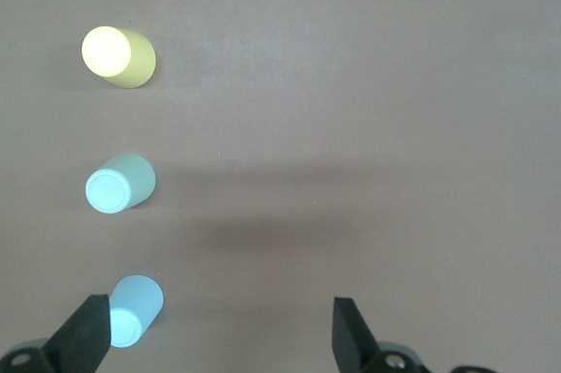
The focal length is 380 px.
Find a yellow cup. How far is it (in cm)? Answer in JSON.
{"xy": [118, 55], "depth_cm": 42.9}
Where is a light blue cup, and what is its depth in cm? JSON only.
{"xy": [123, 182], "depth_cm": 45.5}
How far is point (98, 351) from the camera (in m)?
0.137
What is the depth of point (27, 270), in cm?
56.4
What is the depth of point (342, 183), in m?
0.540
